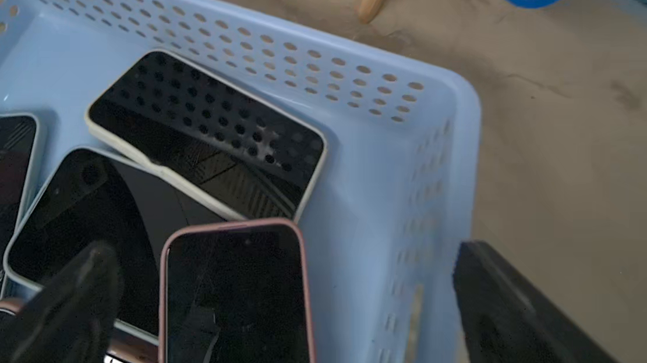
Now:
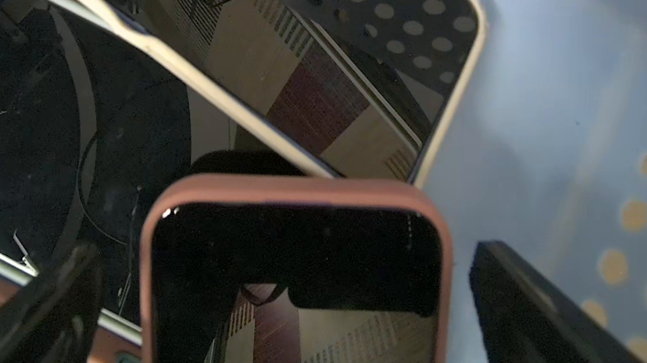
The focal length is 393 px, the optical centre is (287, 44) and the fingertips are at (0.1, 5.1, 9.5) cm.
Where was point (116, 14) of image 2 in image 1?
[148, 159]
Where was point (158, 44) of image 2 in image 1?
[168, 170]
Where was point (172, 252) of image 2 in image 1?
[175, 260]
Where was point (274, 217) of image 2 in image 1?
[223, 237]
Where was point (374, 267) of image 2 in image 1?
[266, 258]
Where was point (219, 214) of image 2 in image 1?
[197, 238]
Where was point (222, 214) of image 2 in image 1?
[198, 239]
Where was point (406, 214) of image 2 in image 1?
[281, 227]
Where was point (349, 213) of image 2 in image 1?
[257, 231]
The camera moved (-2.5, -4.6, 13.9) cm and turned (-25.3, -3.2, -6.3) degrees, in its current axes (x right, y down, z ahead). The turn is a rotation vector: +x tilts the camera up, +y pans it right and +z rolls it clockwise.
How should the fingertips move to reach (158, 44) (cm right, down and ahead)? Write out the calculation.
Same point in image 1: (168, 170)
Lens distortion: small, but non-square pixels can throw off triangulation
Depth ≈ 11.3 cm
Right of the camera = (x - centre x) × depth / focal length = (158 - 287) × 11.3 / 393 = -3.7 cm
Down from the camera = (y - centre y) × depth / focal length = (44 - 44) × 11.3 / 393 = 0.0 cm
Offset = (right, down, depth) - fingertips = (-3.7, 0.0, 11.3) - (0.1, 5.1, 9.5) = (-3.8, -5.1, 1.8) cm
Is that point where the fingertips would close? no
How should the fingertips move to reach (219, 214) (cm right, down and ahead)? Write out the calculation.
Same point in image 1: (197, 238)
Lens distortion: small, but non-square pixels can throw off triangulation
Depth ≈ 8.9 cm
Right of the camera ≈ -1.5 cm
Down from the camera ≈ 3.6 cm
Offset = (right, down, depth) - fingertips = (-1.5, 3.6, 8.9) - (0.1, 5.1, 9.5) = (-1.6, -1.5, -0.6) cm
Is that point where the fingertips would close? maybe
